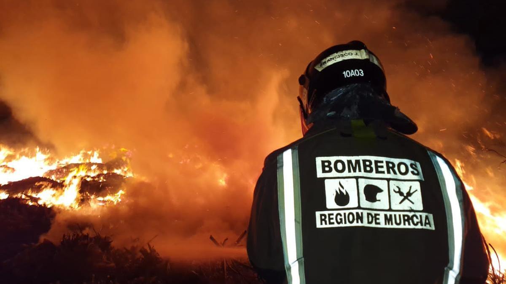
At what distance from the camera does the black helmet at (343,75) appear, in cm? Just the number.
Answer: 106.9
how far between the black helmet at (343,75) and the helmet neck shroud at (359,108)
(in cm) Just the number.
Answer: 25.4
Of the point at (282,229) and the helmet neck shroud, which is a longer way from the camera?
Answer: helmet neck shroud
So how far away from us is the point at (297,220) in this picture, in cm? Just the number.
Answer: 71.9
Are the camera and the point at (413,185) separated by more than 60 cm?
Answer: yes
